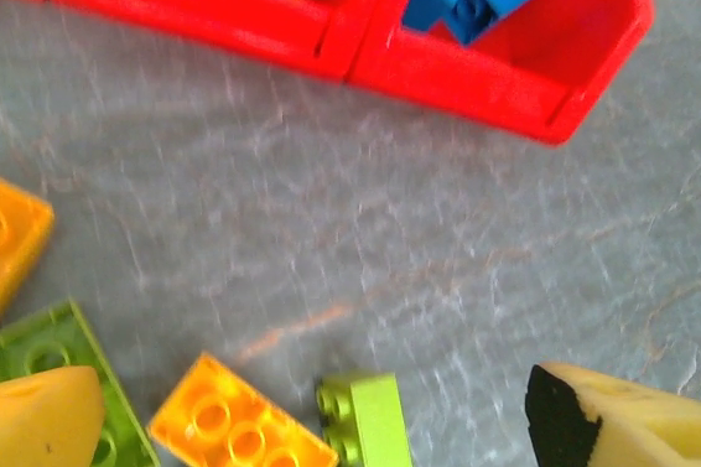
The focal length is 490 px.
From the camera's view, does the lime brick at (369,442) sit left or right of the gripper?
right
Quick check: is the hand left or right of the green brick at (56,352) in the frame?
right
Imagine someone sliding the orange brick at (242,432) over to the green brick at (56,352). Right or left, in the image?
left
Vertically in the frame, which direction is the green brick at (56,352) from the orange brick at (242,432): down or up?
up
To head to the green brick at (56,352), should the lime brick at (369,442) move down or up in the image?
up
